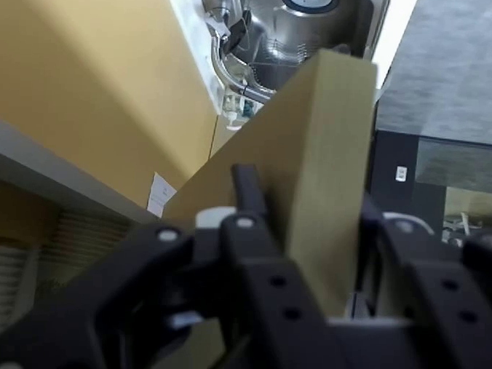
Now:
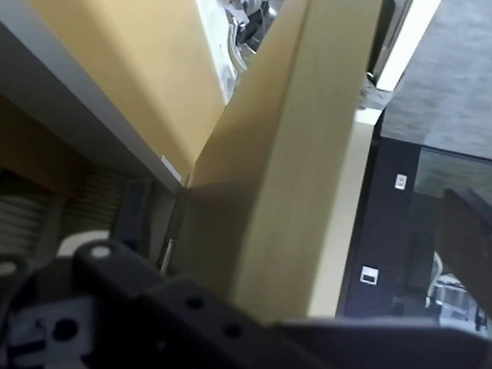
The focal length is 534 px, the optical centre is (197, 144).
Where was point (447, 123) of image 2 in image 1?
[442, 112]
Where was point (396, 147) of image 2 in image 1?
[394, 139]
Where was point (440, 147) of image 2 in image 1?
[438, 136]
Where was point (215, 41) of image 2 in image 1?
[200, 52]
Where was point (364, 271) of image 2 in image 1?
hidden
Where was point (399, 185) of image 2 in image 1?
[400, 177]
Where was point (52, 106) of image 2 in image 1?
[5, 169]
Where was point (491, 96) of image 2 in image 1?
[483, 82]
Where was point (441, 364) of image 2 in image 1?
on the gripper
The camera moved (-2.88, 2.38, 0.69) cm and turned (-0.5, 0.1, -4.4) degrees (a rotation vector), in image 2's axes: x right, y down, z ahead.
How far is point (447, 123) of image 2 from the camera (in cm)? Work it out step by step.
In image 1: (442, 112)
Lens distortion: small
Corrected for the turn = (442, 112) rotated by (0.5, -0.1, 4.4) degrees = (443, 126)
Disparity in x = 443 - 447 = -4 px, too small to triangulate
Depth by eye ~ 443.3 cm
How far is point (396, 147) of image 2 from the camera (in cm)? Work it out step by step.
In image 1: (394, 139)
Lens distortion: small
Corrected for the turn = (394, 139) rotated by (0.5, -0.1, 4.4) degrees = (393, 149)
Disparity in x = 393 - 396 = -3 px, too small to triangulate
Depth by eye ~ 510.8 cm
